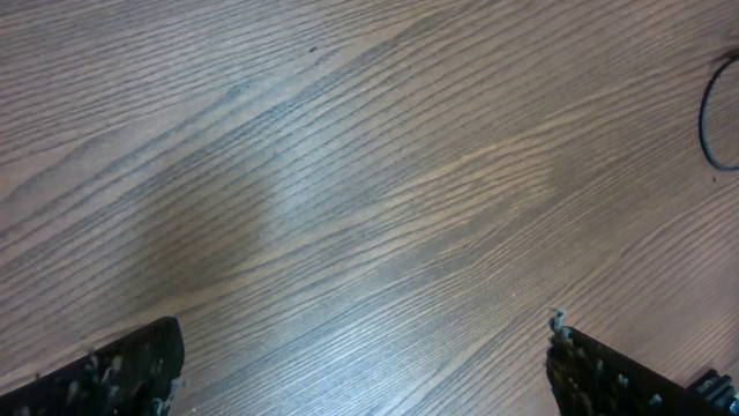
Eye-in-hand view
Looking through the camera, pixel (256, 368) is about 29.0 cm away.
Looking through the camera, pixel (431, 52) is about 31.2 cm away.
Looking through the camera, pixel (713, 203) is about 43.0 cm away.
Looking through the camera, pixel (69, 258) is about 24.7 cm away.
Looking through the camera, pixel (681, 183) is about 41.3 cm away.
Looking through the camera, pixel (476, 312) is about 34.5 cm away.
